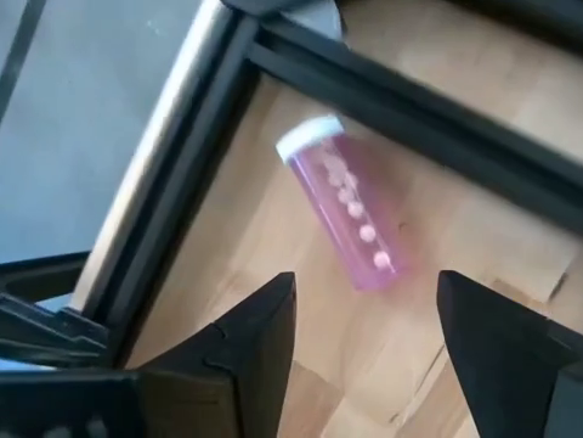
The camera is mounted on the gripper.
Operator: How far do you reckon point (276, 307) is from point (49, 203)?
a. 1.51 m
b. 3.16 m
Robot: a.
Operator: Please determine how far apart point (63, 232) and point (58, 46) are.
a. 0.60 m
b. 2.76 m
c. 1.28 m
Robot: a.
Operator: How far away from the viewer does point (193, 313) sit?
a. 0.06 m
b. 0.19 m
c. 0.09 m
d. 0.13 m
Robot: b.
